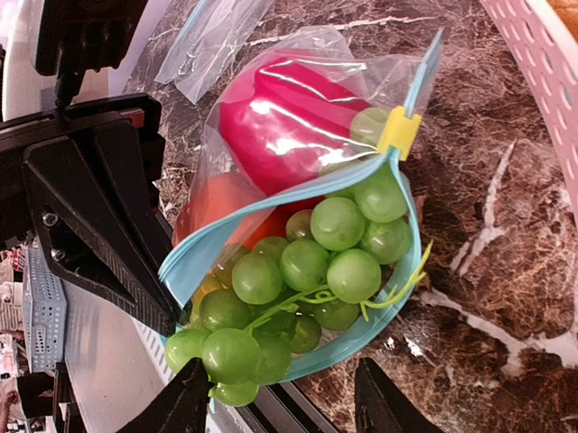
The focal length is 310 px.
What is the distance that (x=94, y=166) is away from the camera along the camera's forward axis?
0.339 feet

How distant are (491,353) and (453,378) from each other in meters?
0.022

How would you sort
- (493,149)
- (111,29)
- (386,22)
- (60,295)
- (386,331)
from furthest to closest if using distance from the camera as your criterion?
(60,295), (386,22), (386,331), (493,149), (111,29)

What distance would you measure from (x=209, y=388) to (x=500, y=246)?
135 mm

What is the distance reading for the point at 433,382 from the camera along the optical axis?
4.85 inches

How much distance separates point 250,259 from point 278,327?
0.028 m

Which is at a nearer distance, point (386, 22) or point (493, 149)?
point (493, 149)

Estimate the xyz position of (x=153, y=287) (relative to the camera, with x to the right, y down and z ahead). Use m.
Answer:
(-0.040, 0.022, 0.090)

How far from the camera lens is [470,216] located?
0.420ft

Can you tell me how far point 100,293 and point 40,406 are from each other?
2.908 m

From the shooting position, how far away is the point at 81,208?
0.282ft

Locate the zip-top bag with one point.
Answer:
[361,79]

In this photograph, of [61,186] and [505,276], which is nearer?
[61,186]

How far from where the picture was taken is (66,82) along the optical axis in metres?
0.087

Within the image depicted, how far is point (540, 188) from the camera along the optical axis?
10.7cm

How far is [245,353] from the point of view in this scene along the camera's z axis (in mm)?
87

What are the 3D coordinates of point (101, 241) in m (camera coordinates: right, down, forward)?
(-0.057, 0.008, 0.087)

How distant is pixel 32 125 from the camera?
0.089m
